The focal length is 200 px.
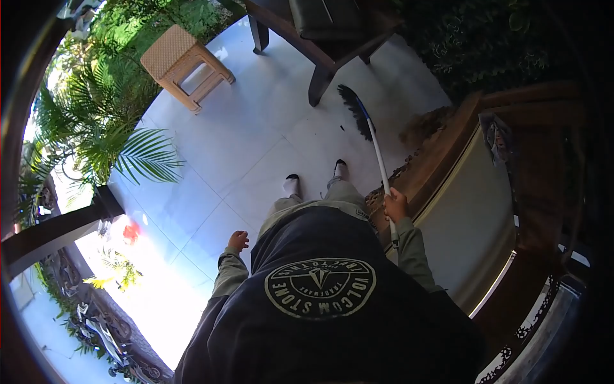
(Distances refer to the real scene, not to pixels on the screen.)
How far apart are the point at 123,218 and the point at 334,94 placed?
2.12 metres

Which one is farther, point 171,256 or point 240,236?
point 171,256

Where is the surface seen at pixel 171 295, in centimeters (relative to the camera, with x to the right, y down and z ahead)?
(-141.5, 109.9, 163.6)

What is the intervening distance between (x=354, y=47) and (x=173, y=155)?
1394 millimetres

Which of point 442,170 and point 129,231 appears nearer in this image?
point 442,170

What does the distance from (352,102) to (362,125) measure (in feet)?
0.58

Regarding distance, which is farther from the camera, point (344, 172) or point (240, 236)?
point (344, 172)

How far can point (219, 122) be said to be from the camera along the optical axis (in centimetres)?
124.8

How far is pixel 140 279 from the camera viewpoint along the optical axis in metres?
1.60

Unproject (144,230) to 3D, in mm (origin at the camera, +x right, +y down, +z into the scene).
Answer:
(-1442, 319, 1396)

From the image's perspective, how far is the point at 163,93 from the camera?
123.5 centimetres

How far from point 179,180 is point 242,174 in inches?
20.02

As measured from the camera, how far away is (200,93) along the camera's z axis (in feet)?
3.35

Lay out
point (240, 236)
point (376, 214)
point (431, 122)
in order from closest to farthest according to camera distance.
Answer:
point (240, 236), point (376, 214), point (431, 122)

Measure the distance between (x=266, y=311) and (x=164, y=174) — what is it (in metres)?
1.41

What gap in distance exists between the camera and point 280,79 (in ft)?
4.09

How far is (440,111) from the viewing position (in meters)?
1.04

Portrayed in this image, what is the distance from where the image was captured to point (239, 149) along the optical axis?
1296 mm

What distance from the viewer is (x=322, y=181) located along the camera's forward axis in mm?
1344

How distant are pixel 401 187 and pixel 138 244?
2.24 meters

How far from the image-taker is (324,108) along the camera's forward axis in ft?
4.16

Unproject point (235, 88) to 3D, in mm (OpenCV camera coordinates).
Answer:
(-460, -784, 1222)

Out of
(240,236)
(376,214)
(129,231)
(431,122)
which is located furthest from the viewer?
(129,231)
